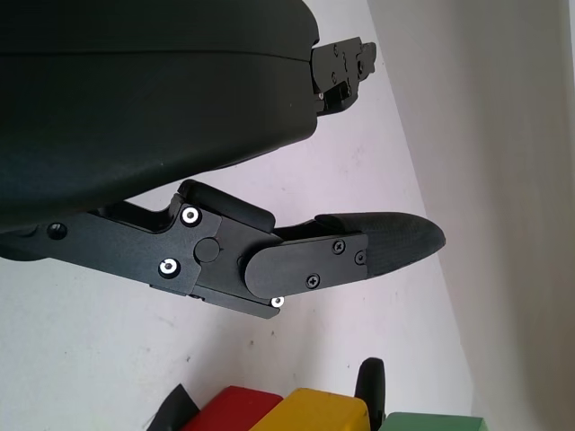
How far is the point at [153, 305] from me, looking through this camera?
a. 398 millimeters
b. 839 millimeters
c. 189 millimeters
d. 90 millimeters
c
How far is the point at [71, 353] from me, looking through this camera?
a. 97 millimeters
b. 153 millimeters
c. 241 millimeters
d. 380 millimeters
b
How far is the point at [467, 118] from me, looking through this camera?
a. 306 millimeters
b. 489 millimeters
b
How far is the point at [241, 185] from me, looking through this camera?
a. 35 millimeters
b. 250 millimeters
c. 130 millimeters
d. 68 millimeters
b
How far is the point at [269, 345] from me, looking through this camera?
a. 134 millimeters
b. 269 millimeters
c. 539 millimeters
b
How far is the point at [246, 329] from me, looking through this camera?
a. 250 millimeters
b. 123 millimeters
a
